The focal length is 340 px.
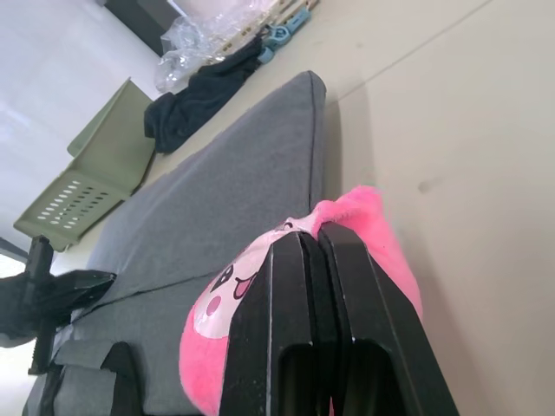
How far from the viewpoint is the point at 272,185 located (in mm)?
213

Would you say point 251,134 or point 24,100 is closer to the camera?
point 251,134

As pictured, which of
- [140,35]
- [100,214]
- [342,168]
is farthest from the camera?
[140,35]

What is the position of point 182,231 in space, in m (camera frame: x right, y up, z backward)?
(-0.077, -0.022, -0.274)

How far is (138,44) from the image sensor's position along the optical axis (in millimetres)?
880

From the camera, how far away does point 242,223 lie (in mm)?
216

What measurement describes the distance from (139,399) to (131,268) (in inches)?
5.18

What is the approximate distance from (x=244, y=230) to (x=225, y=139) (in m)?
0.13

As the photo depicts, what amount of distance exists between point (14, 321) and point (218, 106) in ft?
1.28

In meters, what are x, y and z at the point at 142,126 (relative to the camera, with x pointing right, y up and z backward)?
(-0.269, 0.156, -0.671)

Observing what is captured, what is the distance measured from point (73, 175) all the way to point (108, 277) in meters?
0.34

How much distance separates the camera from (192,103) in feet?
1.88

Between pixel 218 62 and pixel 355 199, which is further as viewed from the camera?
pixel 218 62

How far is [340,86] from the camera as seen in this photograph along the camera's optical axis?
1.038 ft

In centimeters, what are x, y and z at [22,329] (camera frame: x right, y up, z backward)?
(-22.8, -11.1, -29.8)

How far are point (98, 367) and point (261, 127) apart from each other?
21.6 cm

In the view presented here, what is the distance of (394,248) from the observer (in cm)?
11.1

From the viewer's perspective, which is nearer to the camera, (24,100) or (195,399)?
(195,399)

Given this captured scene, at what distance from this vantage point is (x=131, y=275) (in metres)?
0.29

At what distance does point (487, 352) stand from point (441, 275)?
36mm

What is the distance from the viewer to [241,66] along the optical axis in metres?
0.52

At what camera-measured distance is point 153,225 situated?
1.036ft

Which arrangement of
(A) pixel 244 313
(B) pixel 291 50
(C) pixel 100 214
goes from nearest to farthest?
(A) pixel 244 313, (B) pixel 291 50, (C) pixel 100 214
